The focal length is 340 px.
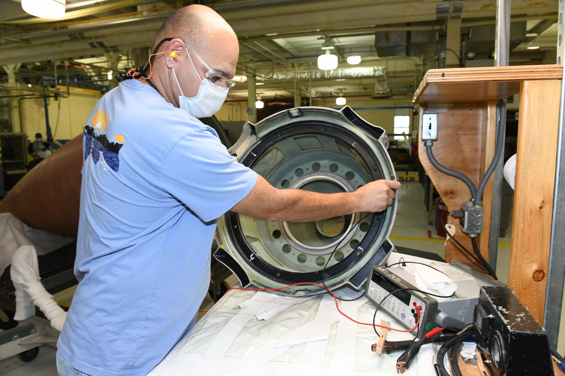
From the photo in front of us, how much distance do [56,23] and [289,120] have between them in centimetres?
490

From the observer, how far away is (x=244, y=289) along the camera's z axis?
5.06 feet

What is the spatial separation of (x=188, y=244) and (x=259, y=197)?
0.87 ft

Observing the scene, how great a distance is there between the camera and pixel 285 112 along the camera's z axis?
1.49 m

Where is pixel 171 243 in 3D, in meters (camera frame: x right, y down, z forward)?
(-0.33, 0.17, 1.03)

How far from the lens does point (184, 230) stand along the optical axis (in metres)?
1.06

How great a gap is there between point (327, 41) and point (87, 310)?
6785mm

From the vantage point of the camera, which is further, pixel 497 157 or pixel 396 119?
pixel 396 119

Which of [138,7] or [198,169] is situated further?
[138,7]

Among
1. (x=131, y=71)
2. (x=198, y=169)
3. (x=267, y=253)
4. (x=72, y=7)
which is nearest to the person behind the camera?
(x=198, y=169)

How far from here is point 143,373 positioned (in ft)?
3.34

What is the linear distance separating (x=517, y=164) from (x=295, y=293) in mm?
935

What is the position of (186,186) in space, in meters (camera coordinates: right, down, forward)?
(-0.27, 0.00, 0.96)

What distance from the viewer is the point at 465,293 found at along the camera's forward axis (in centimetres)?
112

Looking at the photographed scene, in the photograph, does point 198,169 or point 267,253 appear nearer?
point 198,169

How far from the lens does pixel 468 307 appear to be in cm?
109

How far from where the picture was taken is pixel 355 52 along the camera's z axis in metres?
8.89

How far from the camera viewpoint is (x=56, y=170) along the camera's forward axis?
2.26 meters

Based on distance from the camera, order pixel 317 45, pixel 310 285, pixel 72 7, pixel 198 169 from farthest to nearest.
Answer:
pixel 317 45 → pixel 72 7 → pixel 310 285 → pixel 198 169

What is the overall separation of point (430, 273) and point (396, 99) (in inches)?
635

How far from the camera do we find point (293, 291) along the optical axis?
57.8 inches

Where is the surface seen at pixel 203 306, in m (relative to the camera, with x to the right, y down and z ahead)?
(-0.73, 1.10, 3.16)

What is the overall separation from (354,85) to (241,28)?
1000 centimetres
